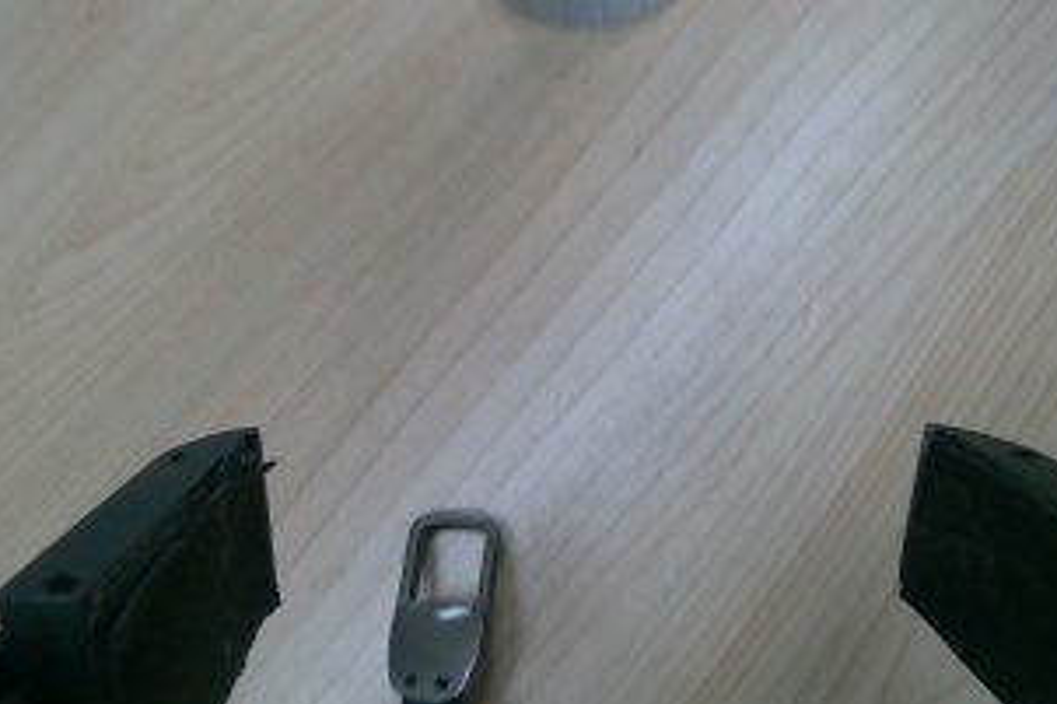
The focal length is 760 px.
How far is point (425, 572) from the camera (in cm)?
18.0
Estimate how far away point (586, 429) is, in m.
0.178
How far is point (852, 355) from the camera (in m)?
0.169
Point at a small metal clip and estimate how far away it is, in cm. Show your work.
Pixel: (439, 625)
Endpoints: (427, 703), (458, 513)
Apparent size = √((458 - 427)² + (703 - 513)²) = 193 px
Real size ≈ 4.4 cm
Distance = focal length × real size / apparent size = 760 × 4.4 / 193 = 17.3 cm
